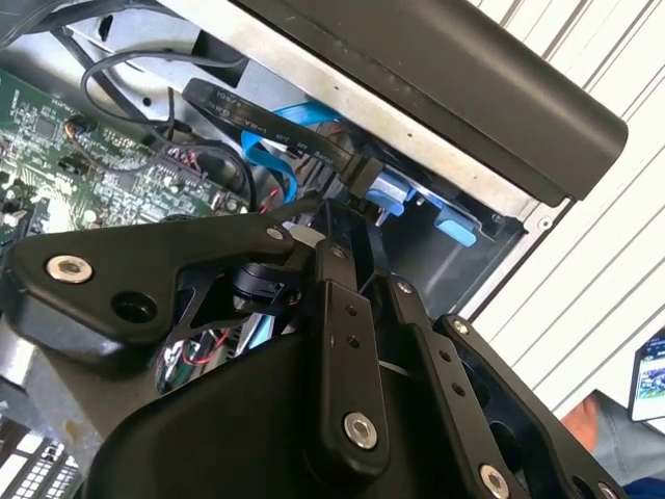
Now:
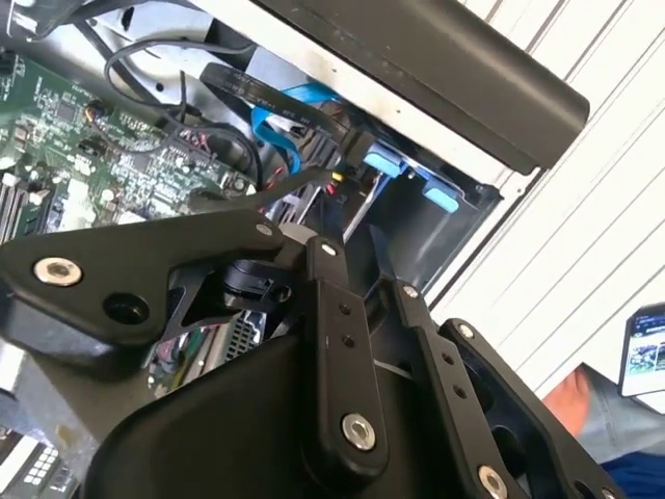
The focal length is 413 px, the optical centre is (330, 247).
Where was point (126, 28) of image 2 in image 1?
[104, 38]
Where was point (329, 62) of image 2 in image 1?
[331, 79]
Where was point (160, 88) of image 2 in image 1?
[147, 103]
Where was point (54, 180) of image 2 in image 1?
[32, 199]
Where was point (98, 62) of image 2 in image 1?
[79, 75]
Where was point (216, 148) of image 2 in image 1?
[207, 166]
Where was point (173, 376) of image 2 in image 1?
hidden
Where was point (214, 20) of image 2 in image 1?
[201, 31]
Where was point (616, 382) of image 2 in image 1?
[626, 406]
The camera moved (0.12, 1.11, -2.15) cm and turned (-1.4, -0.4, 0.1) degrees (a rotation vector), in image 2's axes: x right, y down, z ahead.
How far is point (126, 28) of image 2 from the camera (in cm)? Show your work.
In image 1: (104, 38)
Lens distortion: small
Without the rotation = (104, 38) rotated by (1.4, 0.4, -0.1) degrees = (105, 26)
Parallax in x = 105 − 126 = -21 px
Pixels from centre = 105 − 330 = -225 px
Depth = (focal length × move right − pixels from centre × move ahead) ÷ parallax = (413 × 0.12 − (-225) × (-2.15)) ÷ (-21) = (49.56 − 483.75) ÷ (-21) = -434.19 ÷ (-21) = 20.7 cm
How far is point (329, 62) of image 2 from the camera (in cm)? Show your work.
In image 1: (331, 79)
Lens distortion: small
Without the rotation = (331, 79) rotated by (1.4, 0.4, -0.1) degrees = (334, 67)
Parallax in x = 334 − 329 = 5 px, too small to triangulate
Depth ≈ 14.8 cm
